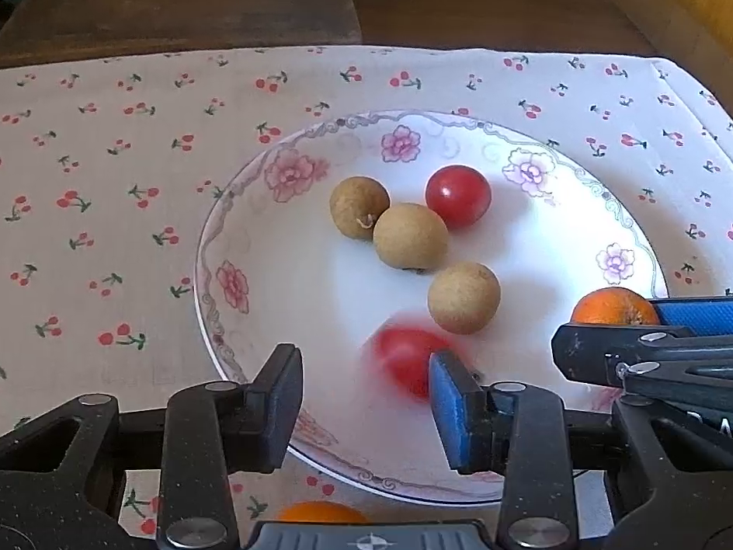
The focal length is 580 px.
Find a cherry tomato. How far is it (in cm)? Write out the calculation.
Position in the image: (456, 196)
Edges: (436, 172), (481, 217)
Span in pixels = sqrt((481 - 436)**2 + (217 - 172)**2) = 64 px
Actual span ~ 2.8 cm
Depth = focal length * actual span / span in pixels = 580 * 2.8 / 64 = 25.4 cm
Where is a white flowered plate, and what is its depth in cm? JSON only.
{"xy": [218, 262], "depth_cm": 20.5}
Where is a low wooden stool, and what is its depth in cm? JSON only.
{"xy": [179, 5], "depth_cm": 38.8}
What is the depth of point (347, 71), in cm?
34.0
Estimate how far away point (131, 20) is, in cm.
37.0
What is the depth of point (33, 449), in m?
0.075
